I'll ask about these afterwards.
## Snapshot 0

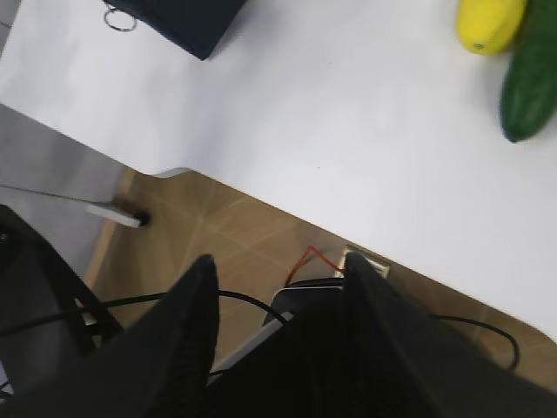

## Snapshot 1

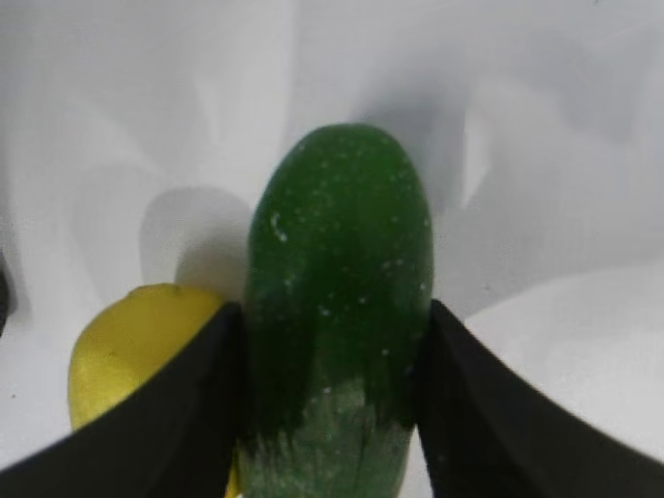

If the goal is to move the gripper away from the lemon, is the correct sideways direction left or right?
right

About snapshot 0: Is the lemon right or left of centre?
right

